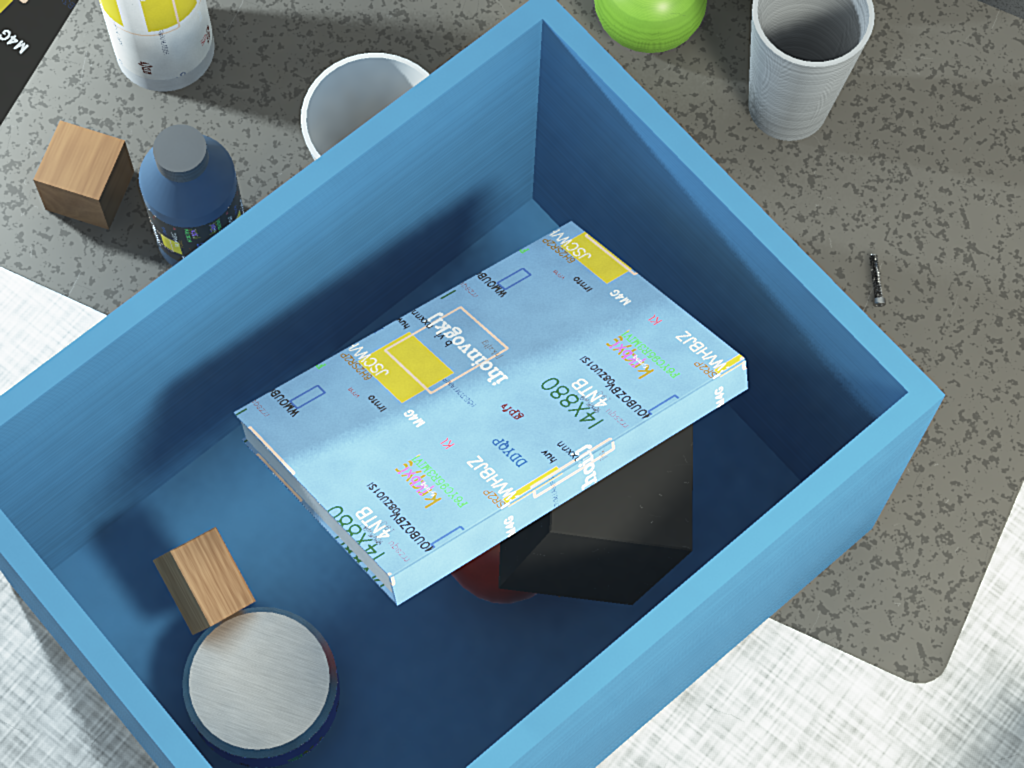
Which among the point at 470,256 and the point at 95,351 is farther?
the point at 470,256

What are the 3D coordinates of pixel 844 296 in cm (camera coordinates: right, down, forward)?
(16.6, -4.4, 114.2)

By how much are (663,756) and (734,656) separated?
2.80 inches

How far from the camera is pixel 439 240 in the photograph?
4.398 ft

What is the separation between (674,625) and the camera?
108.0cm

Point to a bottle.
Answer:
(188, 190)

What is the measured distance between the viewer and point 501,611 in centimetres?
130.5

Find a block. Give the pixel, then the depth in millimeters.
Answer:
[204,580], 1244 millimeters

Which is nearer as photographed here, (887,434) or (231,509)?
(887,434)

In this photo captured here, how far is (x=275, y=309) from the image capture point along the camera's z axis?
1.244 m

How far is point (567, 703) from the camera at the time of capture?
1.066 meters

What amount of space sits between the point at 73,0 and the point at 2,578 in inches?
41.96

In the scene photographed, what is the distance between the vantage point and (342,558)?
1.314 m

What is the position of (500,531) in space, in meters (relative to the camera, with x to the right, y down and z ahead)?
(-0.006, 0.071, 1.098)

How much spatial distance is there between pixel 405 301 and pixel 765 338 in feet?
0.805

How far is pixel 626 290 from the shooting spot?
118.8cm

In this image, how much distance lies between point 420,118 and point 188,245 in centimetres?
21.9

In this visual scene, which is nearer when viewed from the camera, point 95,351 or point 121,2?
point 95,351

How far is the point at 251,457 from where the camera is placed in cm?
133.5
